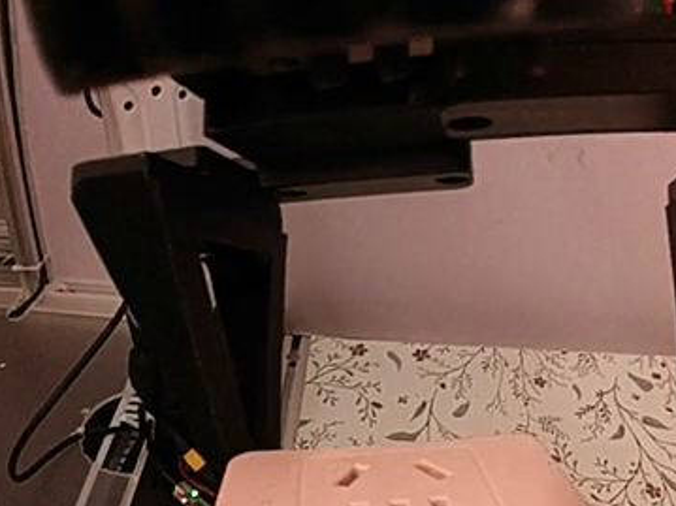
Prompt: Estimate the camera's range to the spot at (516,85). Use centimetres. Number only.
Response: 9.2

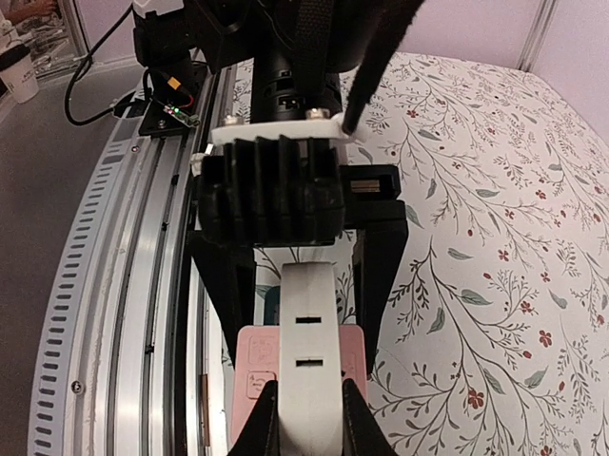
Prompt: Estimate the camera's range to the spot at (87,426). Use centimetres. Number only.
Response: 17.2

